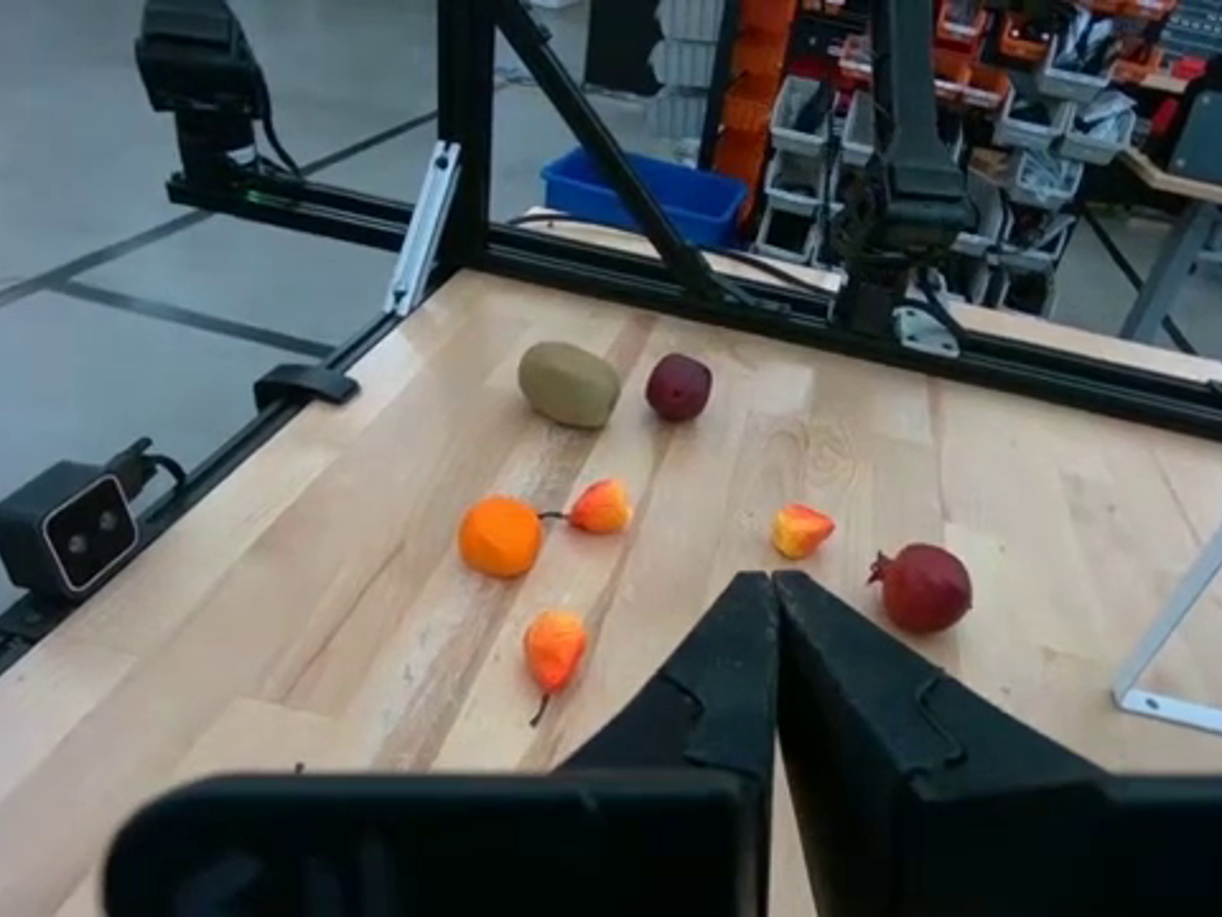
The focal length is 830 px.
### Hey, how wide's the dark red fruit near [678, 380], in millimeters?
42 mm.

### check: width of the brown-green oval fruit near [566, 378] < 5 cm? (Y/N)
N.

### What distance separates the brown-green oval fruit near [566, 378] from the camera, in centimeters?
54.2 cm.

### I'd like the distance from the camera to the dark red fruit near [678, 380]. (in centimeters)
56.5 cm.

